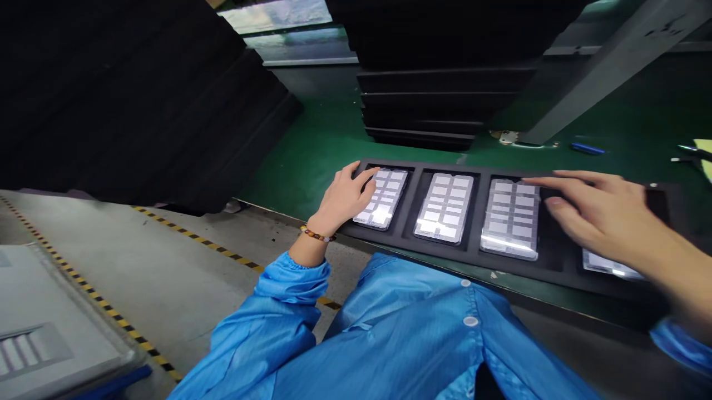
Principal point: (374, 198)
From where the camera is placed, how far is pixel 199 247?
1469 millimetres

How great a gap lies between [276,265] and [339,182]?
0.22m

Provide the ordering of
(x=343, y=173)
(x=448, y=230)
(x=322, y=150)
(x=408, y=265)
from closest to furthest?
(x=448, y=230)
(x=343, y=173)
(x=408, y=265)
(x=322, y=150)

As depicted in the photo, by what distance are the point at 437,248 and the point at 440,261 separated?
0.04 metres

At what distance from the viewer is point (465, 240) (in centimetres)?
27.7

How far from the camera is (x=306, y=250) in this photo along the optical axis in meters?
0.29

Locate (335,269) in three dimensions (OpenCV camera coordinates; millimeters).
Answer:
(-241, 581, 1064)

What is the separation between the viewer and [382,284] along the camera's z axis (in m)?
0.40

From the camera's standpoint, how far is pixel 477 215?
28.3 centimetres

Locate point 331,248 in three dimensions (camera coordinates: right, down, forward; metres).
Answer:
(-0.275, 0.424, 1.111)

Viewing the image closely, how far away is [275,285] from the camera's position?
0.885ft

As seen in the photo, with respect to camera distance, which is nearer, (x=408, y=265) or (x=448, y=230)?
(x=448, y=230)

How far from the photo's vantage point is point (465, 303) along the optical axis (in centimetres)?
28.5

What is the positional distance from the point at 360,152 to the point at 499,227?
0.36 meters

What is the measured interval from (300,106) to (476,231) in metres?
0.63

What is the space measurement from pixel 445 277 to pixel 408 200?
0.24m

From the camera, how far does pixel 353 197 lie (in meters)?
0.31

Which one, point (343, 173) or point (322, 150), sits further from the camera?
point (322, 150)

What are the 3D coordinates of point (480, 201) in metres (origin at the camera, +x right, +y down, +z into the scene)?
(0.180, 0.007, 0.293)

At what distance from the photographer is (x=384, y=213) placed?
12.93 inches

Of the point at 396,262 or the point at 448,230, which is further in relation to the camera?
the point at 396,262

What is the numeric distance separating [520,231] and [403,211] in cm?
18.4

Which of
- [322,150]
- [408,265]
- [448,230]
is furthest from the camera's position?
[322,150]
